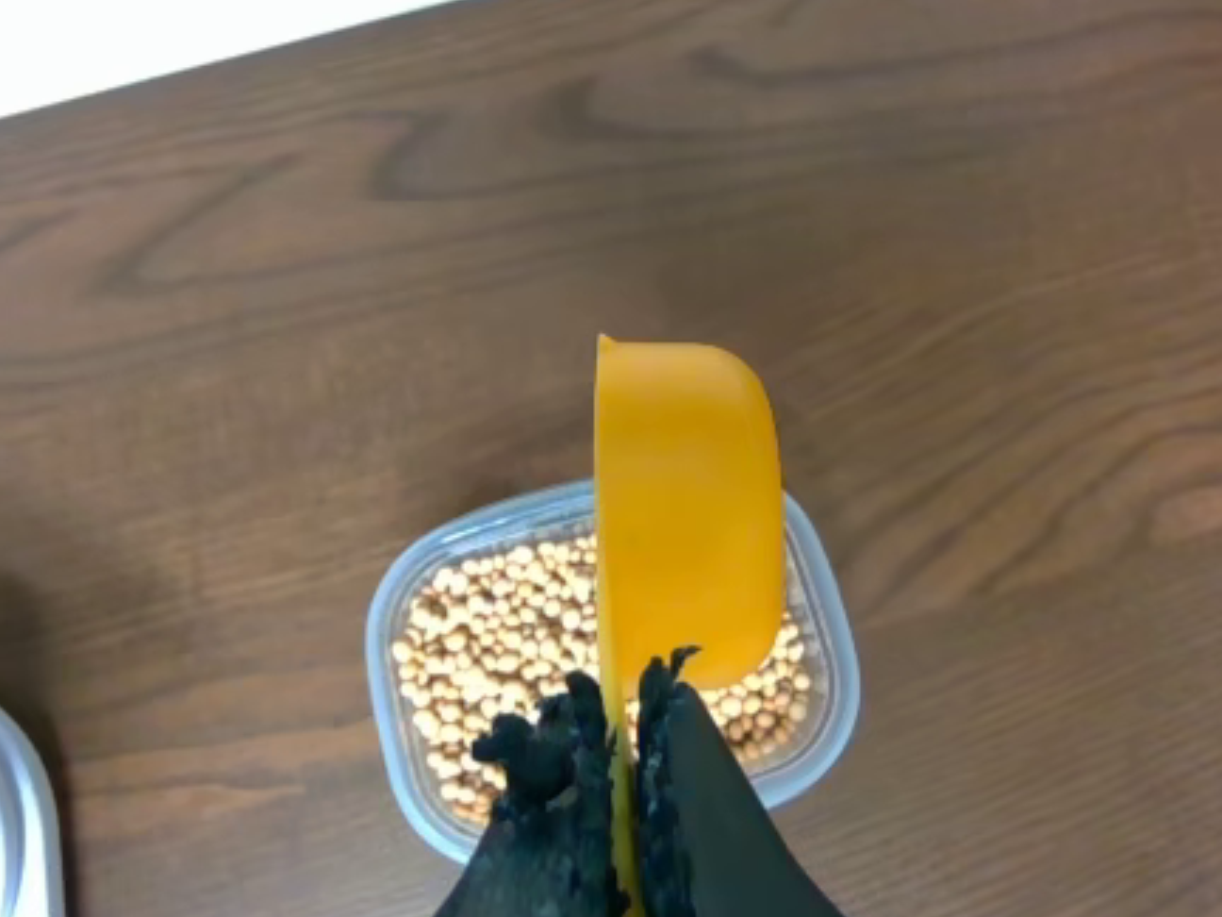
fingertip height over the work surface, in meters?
0.289 m
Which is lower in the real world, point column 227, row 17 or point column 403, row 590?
point column 227, row 17
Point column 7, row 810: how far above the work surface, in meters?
0.029 m
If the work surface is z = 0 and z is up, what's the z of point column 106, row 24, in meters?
0.040 m
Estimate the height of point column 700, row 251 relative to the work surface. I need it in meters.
0.000 m
